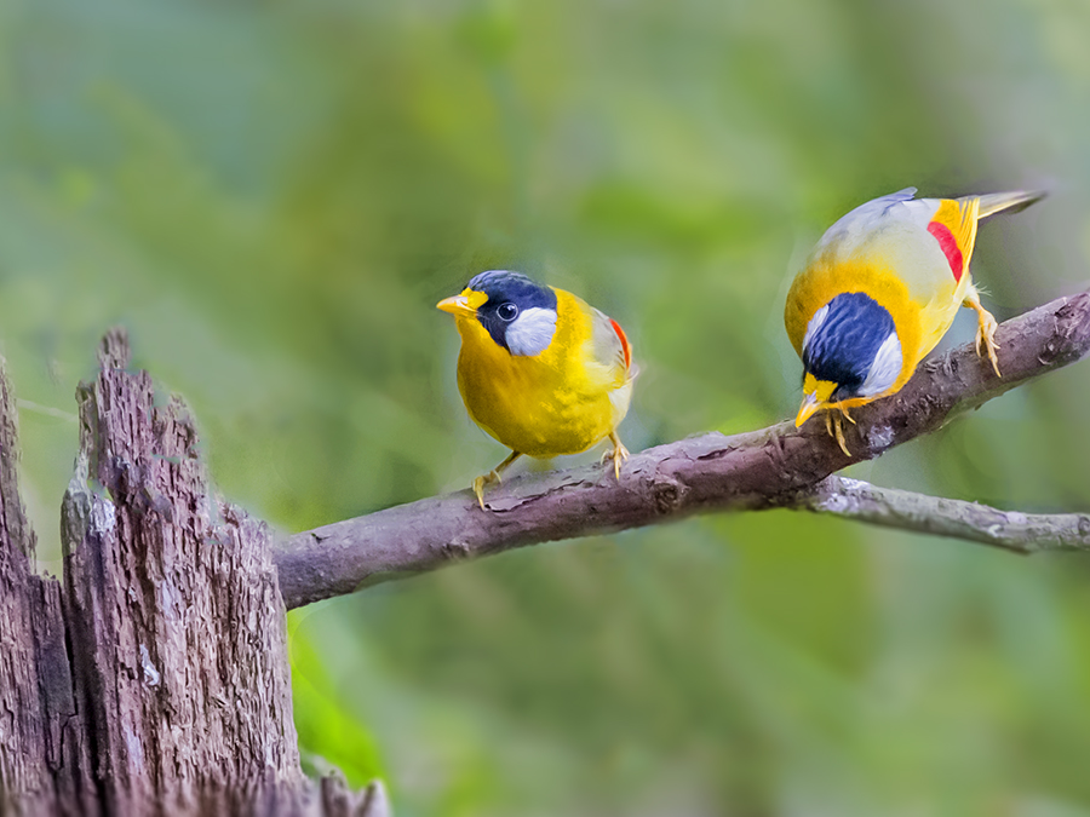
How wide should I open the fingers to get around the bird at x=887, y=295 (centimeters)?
7.2 cm
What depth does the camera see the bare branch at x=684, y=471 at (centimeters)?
35.6 cm
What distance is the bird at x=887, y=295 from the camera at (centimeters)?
32.2 cm
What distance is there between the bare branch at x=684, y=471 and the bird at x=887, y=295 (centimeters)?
8.9 cm
